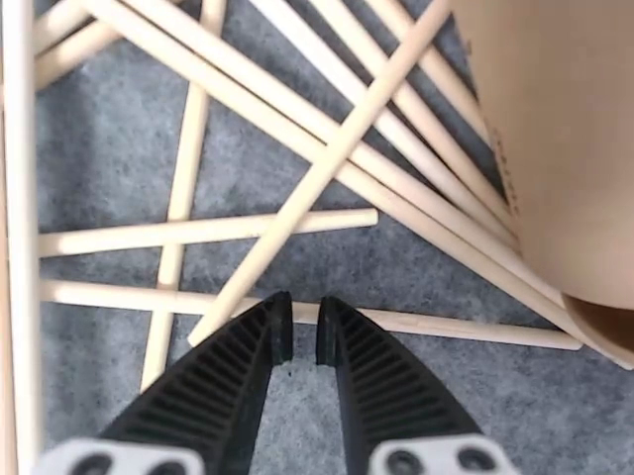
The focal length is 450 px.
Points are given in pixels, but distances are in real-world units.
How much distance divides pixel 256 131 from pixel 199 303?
0.159 feet

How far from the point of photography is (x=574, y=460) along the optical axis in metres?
0.15

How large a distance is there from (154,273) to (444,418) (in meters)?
0.08

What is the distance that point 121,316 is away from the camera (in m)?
0.12

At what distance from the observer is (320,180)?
0.12 metres

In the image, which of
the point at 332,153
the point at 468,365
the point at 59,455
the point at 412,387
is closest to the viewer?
the point at 59,455

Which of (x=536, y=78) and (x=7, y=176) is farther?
(x=7, y=176)

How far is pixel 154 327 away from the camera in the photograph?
0.12m

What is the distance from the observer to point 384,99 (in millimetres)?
116

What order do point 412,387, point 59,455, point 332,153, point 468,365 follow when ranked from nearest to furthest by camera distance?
point 59,455
point 412,387
point 332,153
point 468,365

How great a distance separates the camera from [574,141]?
0.08 metres

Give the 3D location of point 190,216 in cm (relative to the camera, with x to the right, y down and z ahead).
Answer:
(-3.7, -0.6, 12.1)

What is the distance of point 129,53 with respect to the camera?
0.11 metres

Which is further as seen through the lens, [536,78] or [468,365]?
[468,365]

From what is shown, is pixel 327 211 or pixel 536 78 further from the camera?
pixel 327 211

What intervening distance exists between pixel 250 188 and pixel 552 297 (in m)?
0.09

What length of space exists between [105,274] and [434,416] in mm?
91

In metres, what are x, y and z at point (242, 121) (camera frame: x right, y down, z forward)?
(-0.022, -0.031, 0.117)

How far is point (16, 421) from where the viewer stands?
0.381 ft

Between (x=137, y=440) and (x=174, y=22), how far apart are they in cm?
9.0

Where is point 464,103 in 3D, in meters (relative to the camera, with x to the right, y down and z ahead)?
(0.038, -0.037, 0.123)

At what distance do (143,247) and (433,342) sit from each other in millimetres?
89

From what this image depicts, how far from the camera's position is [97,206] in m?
0.12
